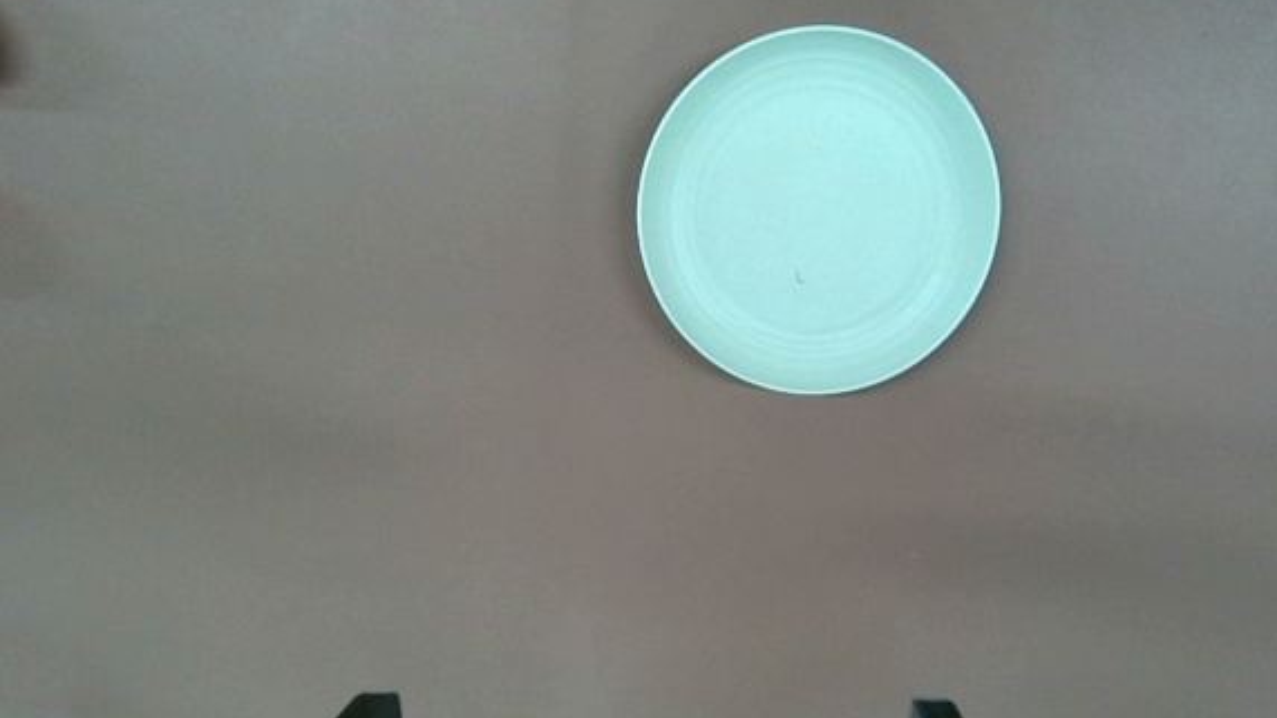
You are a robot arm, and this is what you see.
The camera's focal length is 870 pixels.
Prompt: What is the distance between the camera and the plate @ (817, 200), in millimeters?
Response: It's roughly 555 millimeters from the lens.

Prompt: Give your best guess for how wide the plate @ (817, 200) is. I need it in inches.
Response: Just about 8.9 inches.

